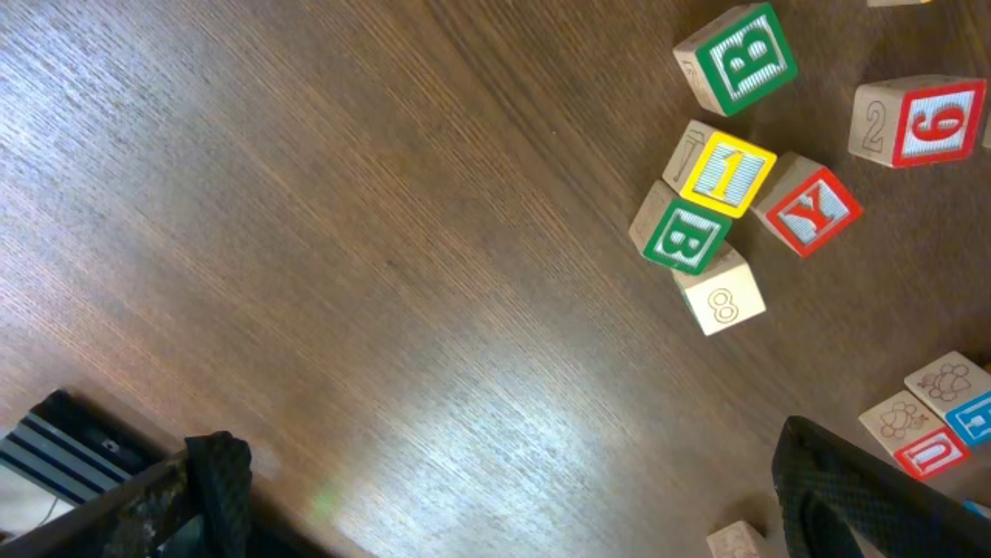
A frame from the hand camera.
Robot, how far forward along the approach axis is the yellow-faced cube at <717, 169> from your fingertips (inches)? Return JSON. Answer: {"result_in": 5.4}
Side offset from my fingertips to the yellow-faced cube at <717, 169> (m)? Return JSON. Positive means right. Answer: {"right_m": 0.092}
